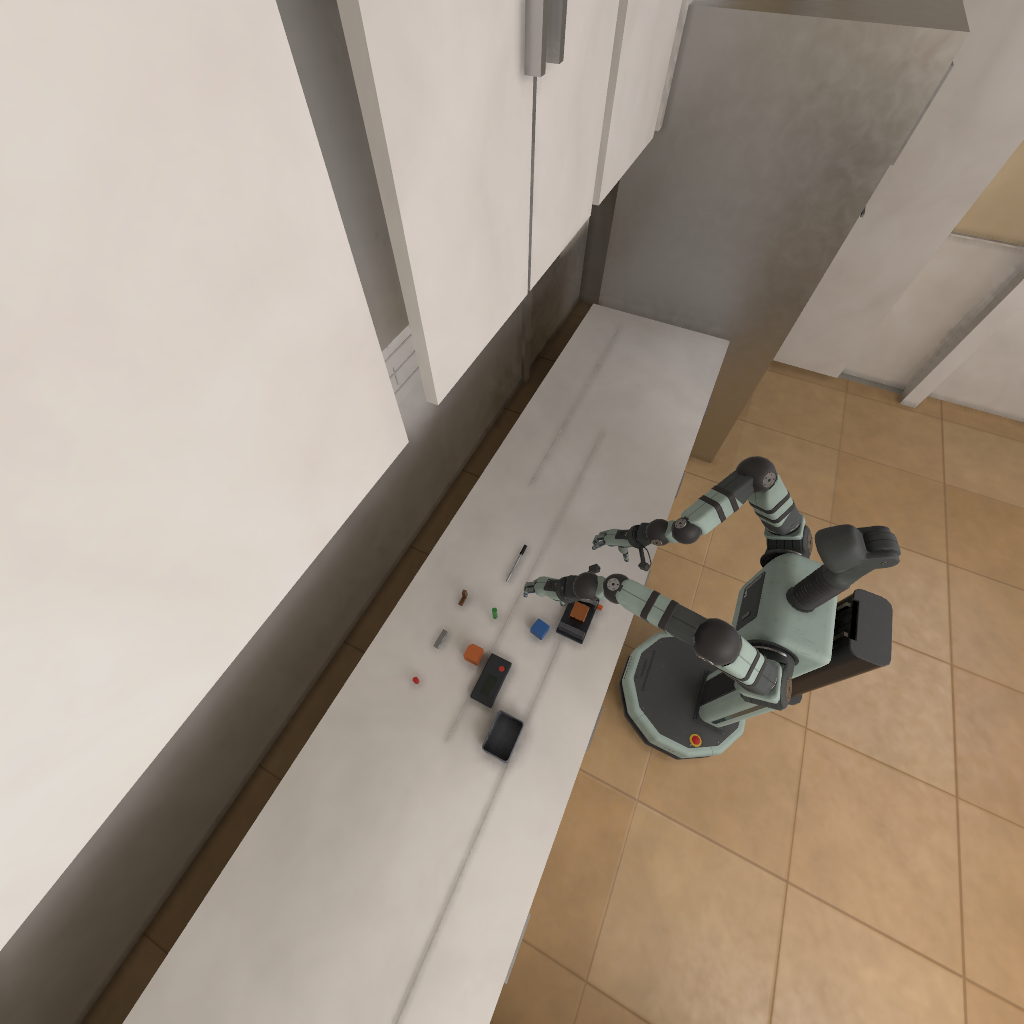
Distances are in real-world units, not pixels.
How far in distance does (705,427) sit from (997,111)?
1824mm

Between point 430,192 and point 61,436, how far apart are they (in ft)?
1.830

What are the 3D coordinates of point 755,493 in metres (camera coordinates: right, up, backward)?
(0.625, 0.047, -1.134)

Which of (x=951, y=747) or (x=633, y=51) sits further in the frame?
(x=951, y=747)

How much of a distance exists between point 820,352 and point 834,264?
619 millimetres

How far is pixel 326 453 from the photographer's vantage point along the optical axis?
25.79 inches

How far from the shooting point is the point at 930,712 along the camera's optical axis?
2.097m

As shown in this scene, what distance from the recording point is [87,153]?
1.018 feet

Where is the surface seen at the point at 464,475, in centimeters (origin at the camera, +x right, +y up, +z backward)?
(-30.7, 23.6, -285.6)

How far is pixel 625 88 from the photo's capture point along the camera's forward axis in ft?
3.959

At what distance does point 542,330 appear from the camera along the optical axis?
129.93 inches

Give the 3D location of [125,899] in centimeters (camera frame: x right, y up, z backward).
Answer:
(-134.8, -135.1, -154.1)

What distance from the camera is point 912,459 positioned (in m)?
2.912

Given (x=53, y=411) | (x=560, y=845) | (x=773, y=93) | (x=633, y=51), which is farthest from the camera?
(x=560, y=845)

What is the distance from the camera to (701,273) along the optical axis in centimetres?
204.4

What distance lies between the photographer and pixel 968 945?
1.667 meters

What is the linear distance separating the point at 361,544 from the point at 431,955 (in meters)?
1.478

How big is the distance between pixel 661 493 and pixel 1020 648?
2240mm

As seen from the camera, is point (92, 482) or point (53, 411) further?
point (92, 482)

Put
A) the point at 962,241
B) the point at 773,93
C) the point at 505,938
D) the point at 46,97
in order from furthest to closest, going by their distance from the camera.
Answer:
the point at 962,241 → the point at 773,93 → the point at 505,938 → the point at 46,97

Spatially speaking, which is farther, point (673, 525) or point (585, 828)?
point (585, 828)

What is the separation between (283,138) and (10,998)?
7.531 ft

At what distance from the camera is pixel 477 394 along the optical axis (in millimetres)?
2659
